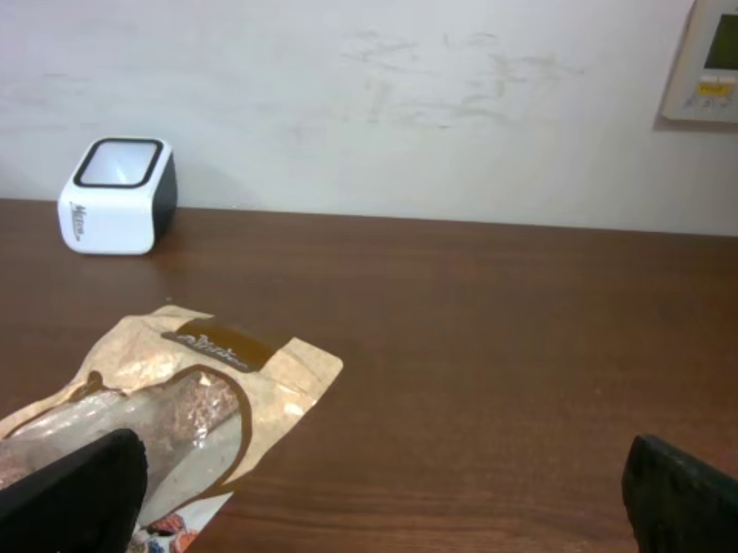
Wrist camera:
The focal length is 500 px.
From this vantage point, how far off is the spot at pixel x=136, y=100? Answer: The depth is 22.6 inches.
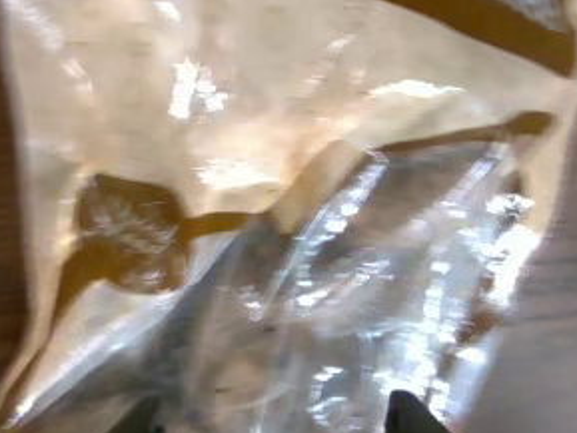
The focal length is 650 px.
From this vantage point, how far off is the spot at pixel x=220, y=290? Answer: The depth is 4.7 inches.
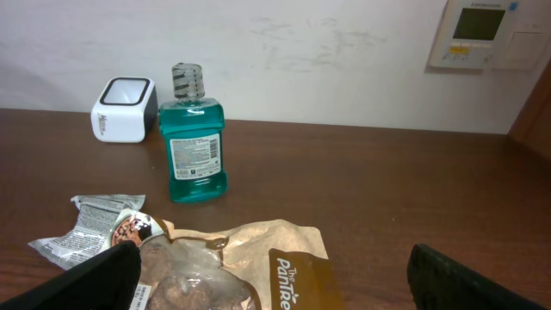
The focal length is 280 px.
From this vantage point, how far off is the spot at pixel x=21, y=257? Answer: The depth is 11.2 inches.
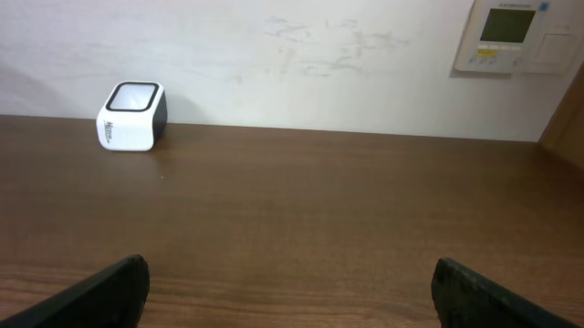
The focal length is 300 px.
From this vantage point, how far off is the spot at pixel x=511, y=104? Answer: The depth is 24.4 inches.
